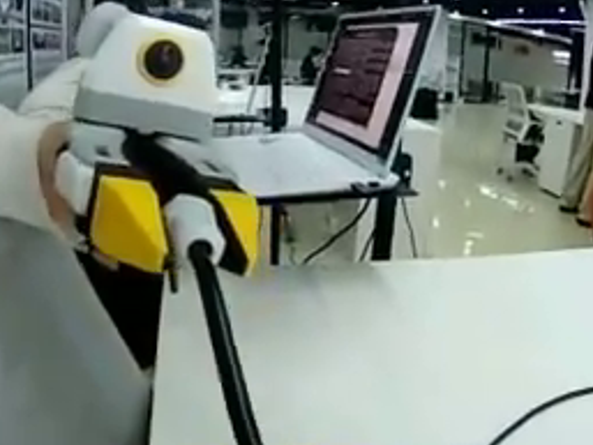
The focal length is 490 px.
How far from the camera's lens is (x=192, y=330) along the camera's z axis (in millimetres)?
552

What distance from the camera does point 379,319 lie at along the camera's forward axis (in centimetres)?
59.3

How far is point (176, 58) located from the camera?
248 millimetres

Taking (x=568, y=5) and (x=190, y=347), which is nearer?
(x=190, y=347)

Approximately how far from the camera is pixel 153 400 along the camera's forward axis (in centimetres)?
43.2

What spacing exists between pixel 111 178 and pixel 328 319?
44.5 cm

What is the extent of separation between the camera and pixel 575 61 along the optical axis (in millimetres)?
4788

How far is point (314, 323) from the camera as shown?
1.907ft

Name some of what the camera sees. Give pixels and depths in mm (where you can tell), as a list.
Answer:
- gland (192, 238): 166 mm
- cable (224, 351)

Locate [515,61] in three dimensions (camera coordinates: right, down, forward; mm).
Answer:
(2467, -1806, 4841)

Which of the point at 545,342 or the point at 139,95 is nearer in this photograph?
the point at 139,95

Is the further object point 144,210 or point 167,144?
point 167,144

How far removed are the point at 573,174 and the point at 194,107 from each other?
12.126 ft

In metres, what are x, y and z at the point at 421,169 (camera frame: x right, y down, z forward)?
(0.582, -0.249, 2.211)

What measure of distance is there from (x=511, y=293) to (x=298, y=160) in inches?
15.00

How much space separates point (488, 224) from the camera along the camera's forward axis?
120.29 inches

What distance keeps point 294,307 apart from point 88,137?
0.431 m

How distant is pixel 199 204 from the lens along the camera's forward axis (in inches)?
7.33
